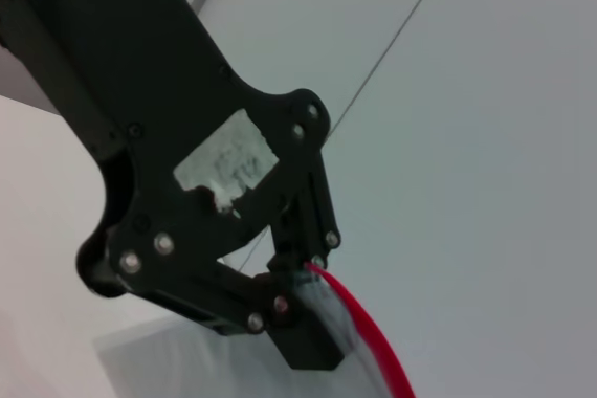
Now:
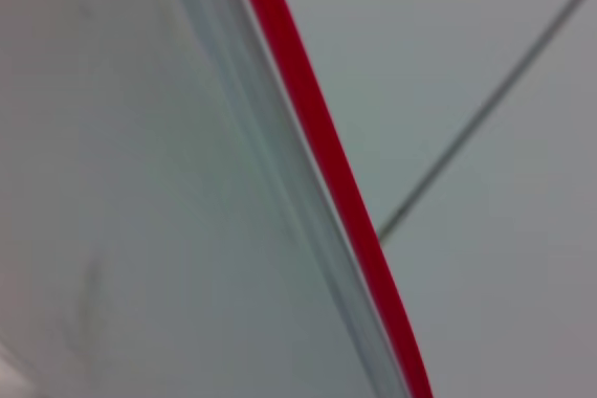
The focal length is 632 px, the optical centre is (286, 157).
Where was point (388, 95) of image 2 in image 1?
out of view
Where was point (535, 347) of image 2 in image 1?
out of view
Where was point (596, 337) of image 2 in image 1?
out of view
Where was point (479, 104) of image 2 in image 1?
out of view
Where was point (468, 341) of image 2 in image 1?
out of view
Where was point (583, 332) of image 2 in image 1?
out of view
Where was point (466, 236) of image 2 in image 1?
out of view
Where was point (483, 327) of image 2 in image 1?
out of view
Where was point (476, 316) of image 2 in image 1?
out of view
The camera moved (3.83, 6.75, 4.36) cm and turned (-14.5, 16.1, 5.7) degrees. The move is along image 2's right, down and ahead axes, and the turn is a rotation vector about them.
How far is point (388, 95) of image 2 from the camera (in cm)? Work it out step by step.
In image 1: out of view, so can't triangulate
Depth by eye: about 33.2 cm
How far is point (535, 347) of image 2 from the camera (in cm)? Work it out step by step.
In image 1: out of view, so can't triangulate
Depth by eye: about 30.3 cm
